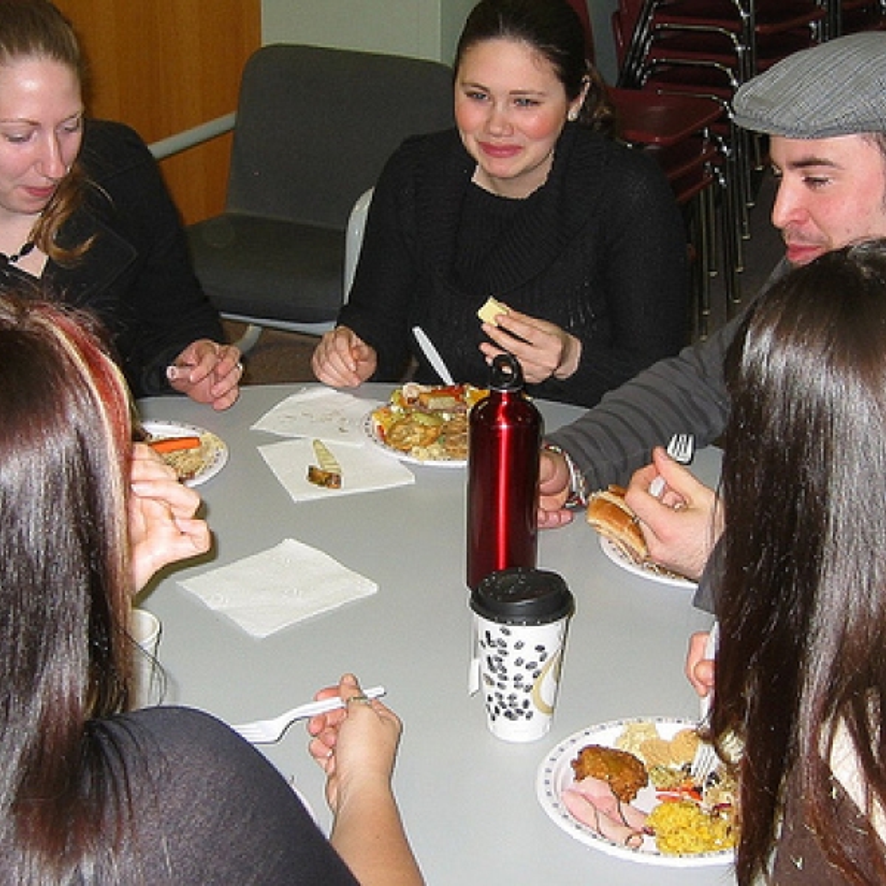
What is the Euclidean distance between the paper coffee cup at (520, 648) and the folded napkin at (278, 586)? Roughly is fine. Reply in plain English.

In the real scene, the paper coffee cup at (520, 648) and the folded napkin at (278, 586) are separated by 0.4 m, point to point.

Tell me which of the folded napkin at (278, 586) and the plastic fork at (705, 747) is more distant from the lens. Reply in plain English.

Of the folded napkin at (278, 586) and the plastic fork at (705, 747), the more distant from the viewpoint is the folded napkin.

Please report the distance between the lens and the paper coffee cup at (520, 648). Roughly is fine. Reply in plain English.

The range from the camera to the paper coffee cup at (520, 648) is 2.0 m.

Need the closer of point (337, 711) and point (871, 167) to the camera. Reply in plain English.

Point (337, 711) and point (871, 167) differ in depth, and the closer of them is point (337, 711).

